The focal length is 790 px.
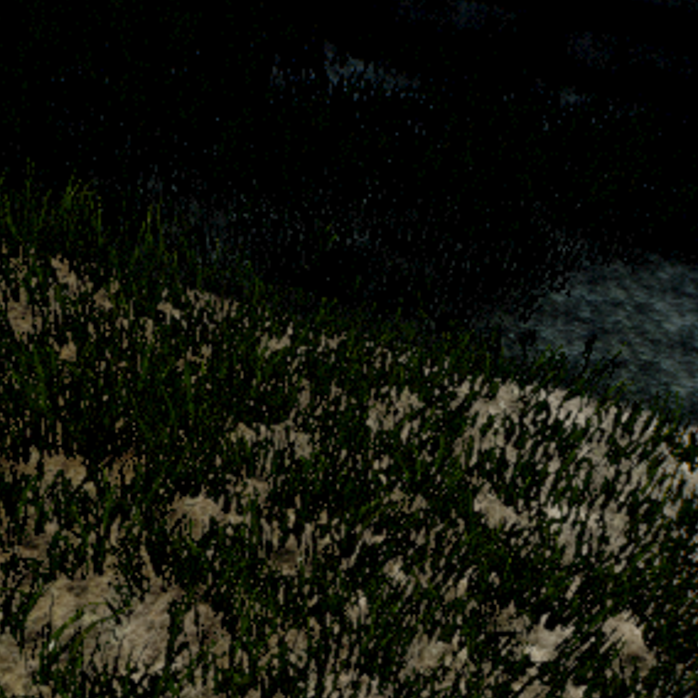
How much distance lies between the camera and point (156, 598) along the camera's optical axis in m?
3.89

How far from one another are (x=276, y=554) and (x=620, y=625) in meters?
1.98

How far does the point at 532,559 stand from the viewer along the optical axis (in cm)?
439

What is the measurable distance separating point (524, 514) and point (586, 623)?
0.95m

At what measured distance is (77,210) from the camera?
605 centimetres

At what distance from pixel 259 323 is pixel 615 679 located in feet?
11.9

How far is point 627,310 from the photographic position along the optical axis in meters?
7.43

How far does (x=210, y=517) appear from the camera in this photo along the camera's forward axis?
13.2ft

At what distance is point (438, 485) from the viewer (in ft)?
15.7

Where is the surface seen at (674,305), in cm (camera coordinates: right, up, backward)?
(296, 30, -767)

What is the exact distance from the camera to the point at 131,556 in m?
3.83

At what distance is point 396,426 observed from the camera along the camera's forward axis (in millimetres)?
5032

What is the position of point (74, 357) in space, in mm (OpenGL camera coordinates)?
(-1925, -95, -5439)

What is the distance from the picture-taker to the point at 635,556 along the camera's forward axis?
463cm

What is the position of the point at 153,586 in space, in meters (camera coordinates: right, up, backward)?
(-1.04, -1.27, -3.95)

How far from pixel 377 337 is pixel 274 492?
194 cm

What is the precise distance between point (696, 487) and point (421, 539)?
2.14 meters
